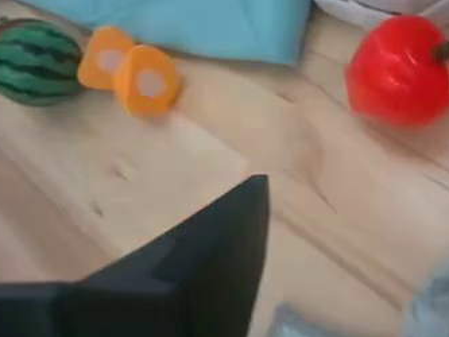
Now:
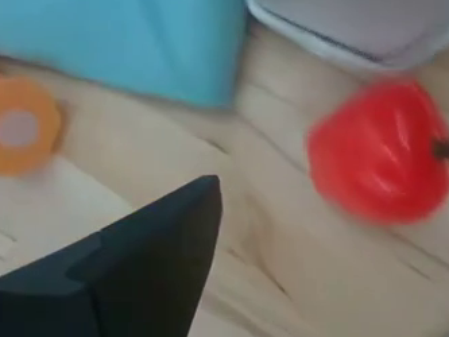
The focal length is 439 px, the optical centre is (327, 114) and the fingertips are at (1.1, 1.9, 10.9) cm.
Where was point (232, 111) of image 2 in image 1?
[297, 72]
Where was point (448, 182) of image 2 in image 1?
out of view
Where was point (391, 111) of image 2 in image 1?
[399, 31]
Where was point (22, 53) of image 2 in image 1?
[163, 41]
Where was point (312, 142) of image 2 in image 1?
[347, 73]
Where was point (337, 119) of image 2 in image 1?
[362, 48]
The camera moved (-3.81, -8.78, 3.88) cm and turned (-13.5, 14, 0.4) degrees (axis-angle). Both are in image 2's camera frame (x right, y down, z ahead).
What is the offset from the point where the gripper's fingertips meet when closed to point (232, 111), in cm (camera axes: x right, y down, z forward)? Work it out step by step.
In image 1: (297, 72)
Lens distortion: small
Without the rotation = (297, 72) rotated by (13.5, -14, -0.4) degrees = (179, -42)
Parallax in y = -42 − 111 = -153 px
Pixels from centre = -42 − 114 = -156 px
Depth = (focal length × move down − pixels from centre × move ahead) ÷ parallax = (439 × (-8.78) − (-156) × 3.88) ÷ (-153) = (-3854.42 − (-605.28)) ÷ (-153) = -3249.14 ÷ (-153) = 21.2 cm
Right of the camera = (x − centre x) × depth ÷ focal length = (232 − 327) × 21.2 ÷ 439 = -4.6 cm
Down from the camera = (y − centre y) × depth ÷ focal length = (111 − 114) × 21.2 ÷ 439 = -0.1 cm
From the fingertips = (right, down, depth) − fingertips = (-4.6, -0.1, 21.2) − (1.1, 1.9, 10.9) = (-5.7, -2.0, 10.3) cm
Would the fingertips close on that exact spot? no
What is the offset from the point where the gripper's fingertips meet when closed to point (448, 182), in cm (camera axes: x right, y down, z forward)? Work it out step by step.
In image 1: out of view, so can't triangulate
Depth ≈ 15.9 cm
Right of the camera = (x − centre x) × depth ÷ focal length = (448 − 327) × 15.9 ÷ 439 = 4.4 cm
Down from the camera = (y − centre y) × depth ÷ focal length = (182 − 114) × 15.9 ÷ 439 = 2.5 cm
From the fingertips = (right, down, depth) − fingertips = (4.4, 2.5, 15.9) − (1.1, 1.9, 10.9) = (3.3, 0.6, 5.0) cm
Would the fingertips close on that exact spot? no
